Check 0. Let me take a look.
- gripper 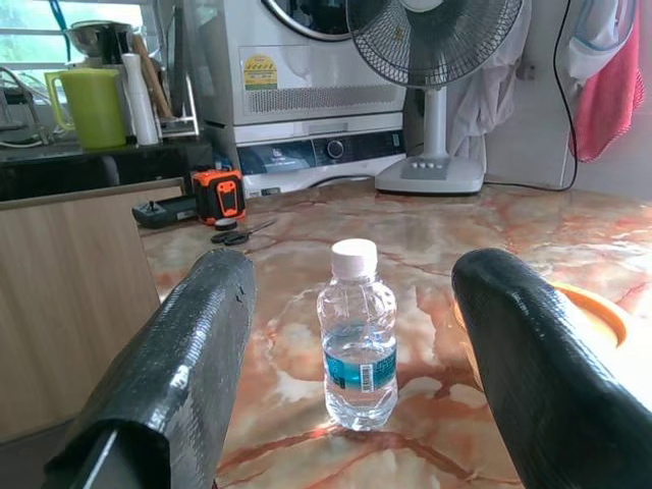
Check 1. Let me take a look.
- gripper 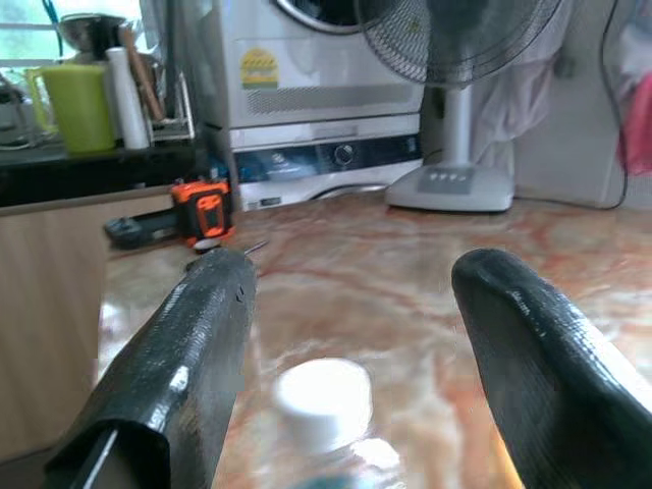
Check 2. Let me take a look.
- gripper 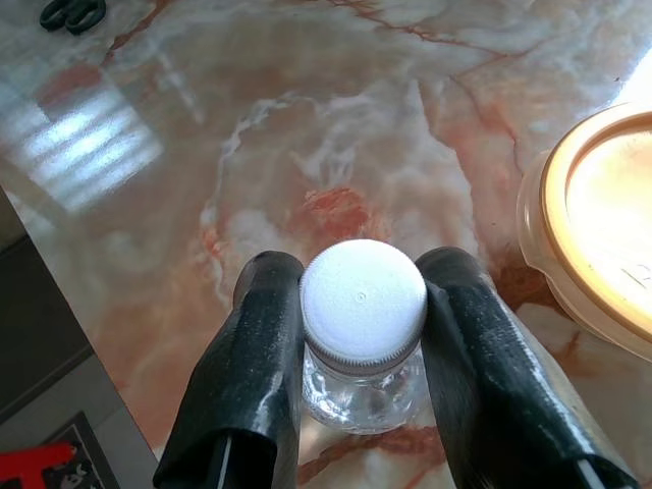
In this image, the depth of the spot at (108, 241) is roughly 10.5 inches.
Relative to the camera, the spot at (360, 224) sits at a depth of 9.7 inches.
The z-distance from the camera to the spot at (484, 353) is 2.4 inches.
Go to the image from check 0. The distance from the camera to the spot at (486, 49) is 30.7 inches.
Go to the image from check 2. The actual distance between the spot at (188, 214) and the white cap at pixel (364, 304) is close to 8.3 inches.
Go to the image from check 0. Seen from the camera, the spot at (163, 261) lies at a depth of 23.8 inches.
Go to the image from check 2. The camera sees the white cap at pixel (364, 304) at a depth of 3.3 inches.
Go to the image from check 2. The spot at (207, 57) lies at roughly 13.1 inches from the camera.
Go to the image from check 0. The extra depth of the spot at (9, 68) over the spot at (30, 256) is 9.7 inches.
